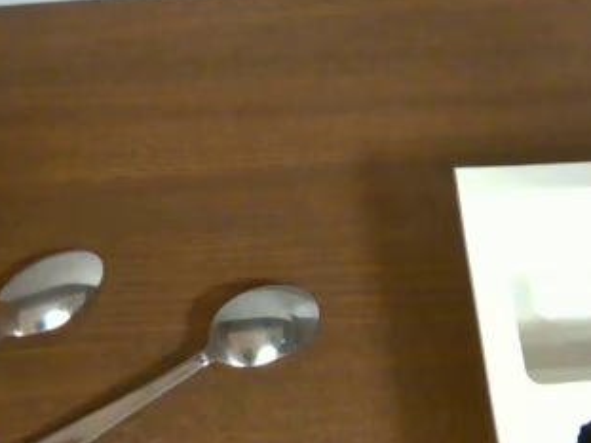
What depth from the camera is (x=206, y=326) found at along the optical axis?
1.117 feet

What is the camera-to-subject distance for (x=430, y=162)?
38.7cm

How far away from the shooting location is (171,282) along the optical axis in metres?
0.351

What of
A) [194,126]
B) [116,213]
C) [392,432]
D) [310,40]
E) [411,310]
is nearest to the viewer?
[392,432]

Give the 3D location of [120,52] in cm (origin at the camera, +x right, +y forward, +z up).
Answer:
(-11.9, 42.2, 11.5)

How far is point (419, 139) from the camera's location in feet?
1.291

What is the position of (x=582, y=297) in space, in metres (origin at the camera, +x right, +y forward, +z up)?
(0.162, 0.348, -0.043)

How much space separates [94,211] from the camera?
1.215ft

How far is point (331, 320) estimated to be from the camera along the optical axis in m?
0.343

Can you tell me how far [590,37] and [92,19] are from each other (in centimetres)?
34.6

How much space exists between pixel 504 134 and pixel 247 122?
164 millimetres

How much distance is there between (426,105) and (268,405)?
0.706 feet

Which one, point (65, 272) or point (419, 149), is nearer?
point (65, 272)

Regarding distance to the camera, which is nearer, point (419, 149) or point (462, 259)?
point (462, 259)

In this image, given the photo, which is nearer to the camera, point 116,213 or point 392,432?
point 392,432

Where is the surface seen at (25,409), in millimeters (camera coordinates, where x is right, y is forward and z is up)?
(-143, 320, -100)

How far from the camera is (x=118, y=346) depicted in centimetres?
33.5

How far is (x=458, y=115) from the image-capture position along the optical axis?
15.84 inches

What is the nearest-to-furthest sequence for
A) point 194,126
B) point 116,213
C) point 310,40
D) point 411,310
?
point 411,310
point 116,213
point 194,126
point 310,40

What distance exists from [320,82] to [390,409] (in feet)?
0.699

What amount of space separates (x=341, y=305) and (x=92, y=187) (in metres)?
0.168

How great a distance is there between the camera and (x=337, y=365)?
1.089ft

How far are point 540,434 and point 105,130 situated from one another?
303 mm
